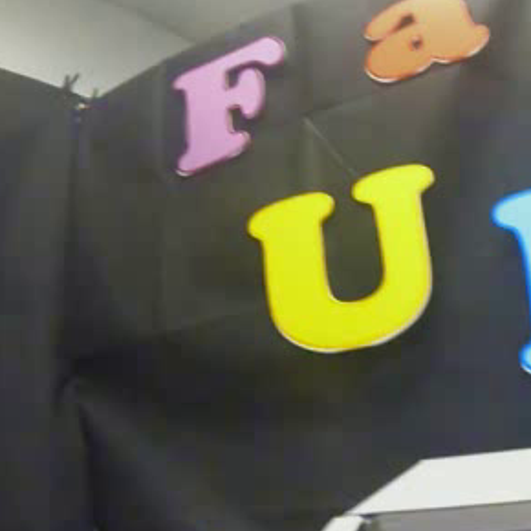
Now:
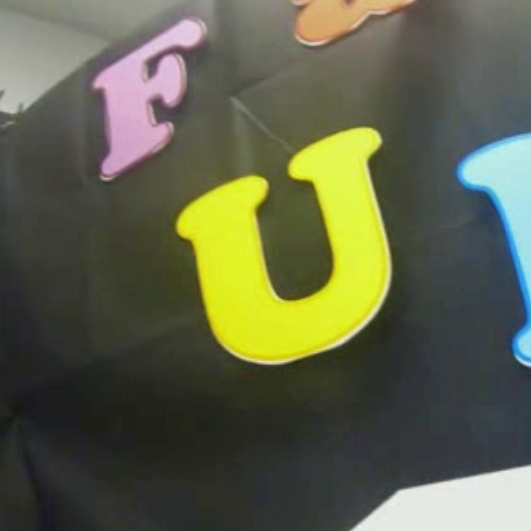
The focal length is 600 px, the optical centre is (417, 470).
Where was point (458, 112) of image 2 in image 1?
[498, 157]
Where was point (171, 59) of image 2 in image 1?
[251, 73]
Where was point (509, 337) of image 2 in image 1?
[519, 349]
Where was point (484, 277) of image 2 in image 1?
[504, 299]
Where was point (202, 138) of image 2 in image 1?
[275, 150]
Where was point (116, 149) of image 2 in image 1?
[193, 148]
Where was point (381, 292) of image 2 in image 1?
[421, 303]
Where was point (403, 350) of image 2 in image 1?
[433, 351]
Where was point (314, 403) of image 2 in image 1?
[352, 388]
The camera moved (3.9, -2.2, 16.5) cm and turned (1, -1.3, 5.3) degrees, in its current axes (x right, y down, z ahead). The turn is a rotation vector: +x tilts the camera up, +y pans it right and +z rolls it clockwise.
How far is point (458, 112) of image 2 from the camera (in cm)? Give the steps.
In image 1: (498, 157)
Lens distortion: too large to triangulate
Estimated depth ~ 58.6 cm
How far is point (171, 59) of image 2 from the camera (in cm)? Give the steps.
In image 1: (251, 73)
Lens distortion: too large to triangulate
Estimated depth ~ 69.3 cm
